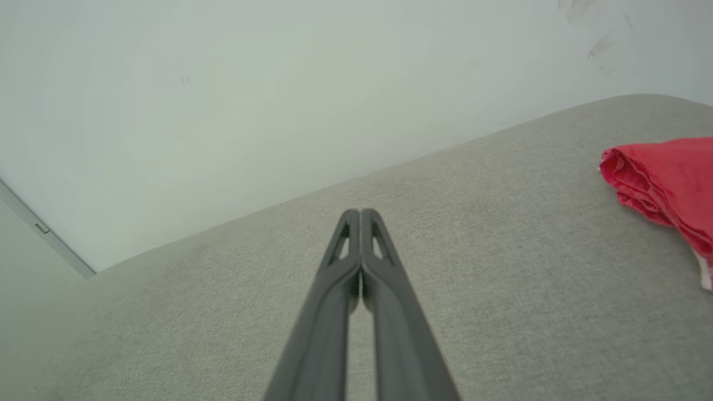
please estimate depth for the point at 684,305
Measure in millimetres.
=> 177 mm.
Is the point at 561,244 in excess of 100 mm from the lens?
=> Yep.
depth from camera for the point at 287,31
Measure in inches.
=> 22.8 in.
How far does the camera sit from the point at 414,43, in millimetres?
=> 568 mm.
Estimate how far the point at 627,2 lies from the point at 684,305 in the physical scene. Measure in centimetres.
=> 57.0 cm.
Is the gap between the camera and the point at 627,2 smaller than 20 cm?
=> Nope.
